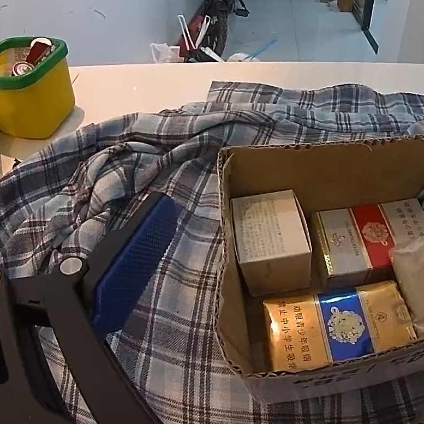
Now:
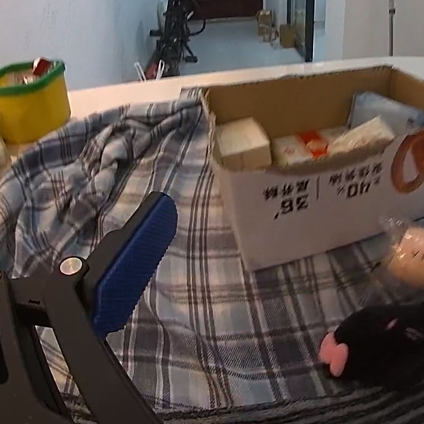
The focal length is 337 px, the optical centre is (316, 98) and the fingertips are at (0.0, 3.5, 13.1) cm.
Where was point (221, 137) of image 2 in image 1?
[242, 225]
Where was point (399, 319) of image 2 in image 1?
out of view
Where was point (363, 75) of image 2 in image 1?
out of view
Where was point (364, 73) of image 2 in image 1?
out of view
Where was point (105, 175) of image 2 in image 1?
[93, 226]
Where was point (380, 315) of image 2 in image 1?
out of view
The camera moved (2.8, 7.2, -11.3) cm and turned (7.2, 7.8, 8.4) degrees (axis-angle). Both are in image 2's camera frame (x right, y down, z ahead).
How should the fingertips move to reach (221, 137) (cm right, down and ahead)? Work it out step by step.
In image 1: (242, 225)
Lens distortion: large, but it mostly cancels out here
Corrected for the turn = (242, 225) rotated by (-7.2, -7.8, -8.4) degrees = (211, 296)
Shift in y = 296 − 137 = 159 px
Pixels from centre = 296 − 98 = 198 px
Depth = (focal length × move down − pixels from centre × move ahead) / shift = (337 × 7.2 − 198 × (-11.3)) / 159 = (2426.4 − (-2237.4)) / 159 = 4663.8 / 159 = 29.3 cm
Right of the camera ≈ -8.6 cm
Down from the camera ≈ 3.5 cm
Offset = (right, down, depth) − fingertips = (-8.6, 3.5, 29.3) − (0.0, 3.5, 13.1) = (-8.6, 0.0, 16.2) cm
Between the fingers? no
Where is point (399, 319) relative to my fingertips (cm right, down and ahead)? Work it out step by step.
In image 1: out of view, so can't triangulate
Depth ≈ 14.1 cm
Right of the camera ≈ 4.2 cm
Down from the camera ≈ 11.3 cm
Offset = (right, down, depth) − fingertips = (4.2, 11.3, 14.1) − (0.0, 3.5, 13.1) = (4.2, 7.8, 1.0) cm
Between the fingers? no
